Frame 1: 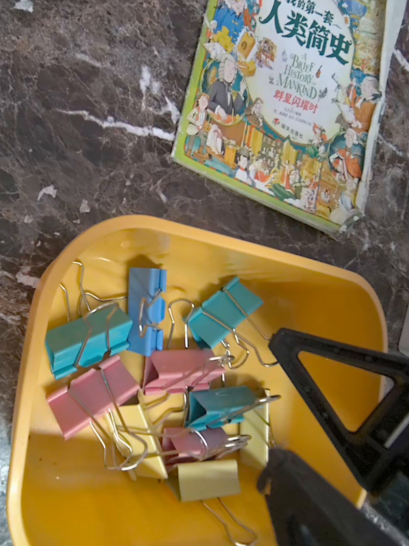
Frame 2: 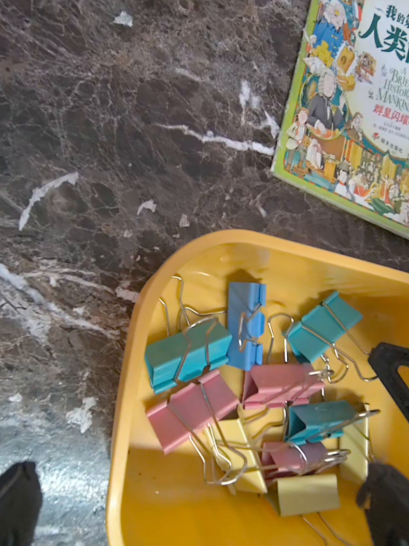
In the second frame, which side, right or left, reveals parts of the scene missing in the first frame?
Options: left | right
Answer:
left
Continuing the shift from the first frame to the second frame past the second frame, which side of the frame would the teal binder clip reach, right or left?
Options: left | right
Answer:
right
